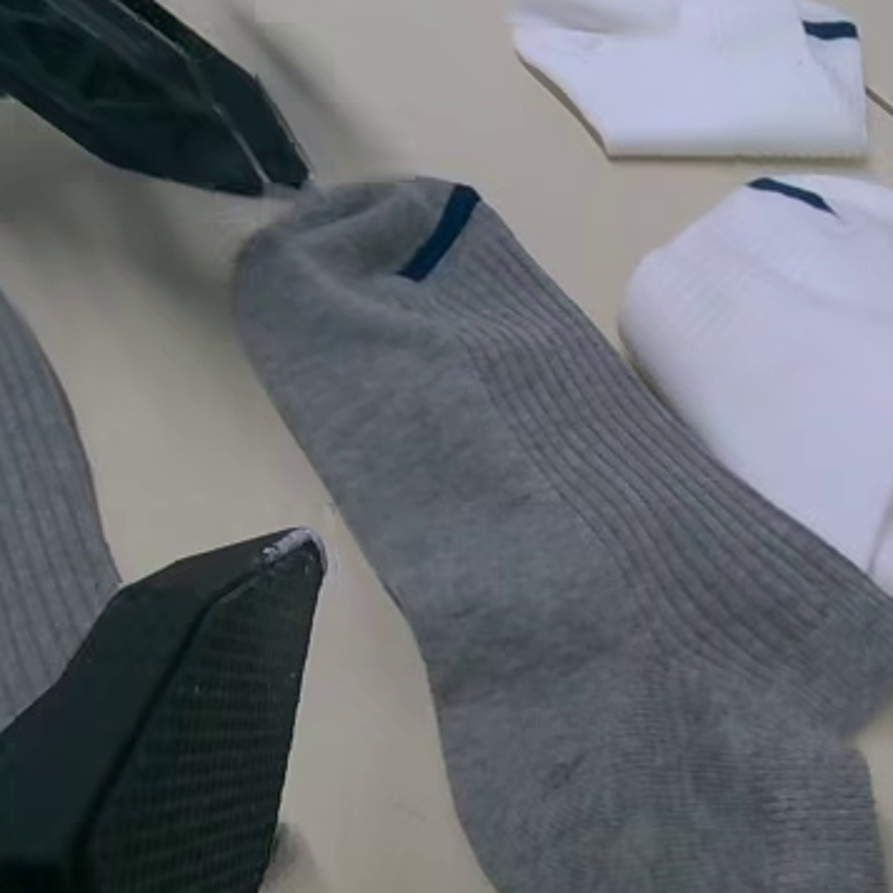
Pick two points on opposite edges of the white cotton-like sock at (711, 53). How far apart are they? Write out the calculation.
Real span ≈ 12.2 cm
Opposite edges: (521, 53), (861, 53)
Span in pixels = 861 − 521 = 340 px
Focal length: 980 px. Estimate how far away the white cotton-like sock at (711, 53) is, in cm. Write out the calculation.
Distance = focal length × real span ÷ span in pixels = 980 × 12.2 ÷ 340 = 35.2 cm
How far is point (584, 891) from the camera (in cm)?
16.3
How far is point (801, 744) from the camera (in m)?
0.179
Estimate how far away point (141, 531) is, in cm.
20.0
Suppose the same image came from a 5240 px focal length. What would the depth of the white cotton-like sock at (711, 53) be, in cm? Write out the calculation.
Distance = focal length × real span ÷ span in pixels = 5240 × 12.2 ÷ 340 = 188.0 cm
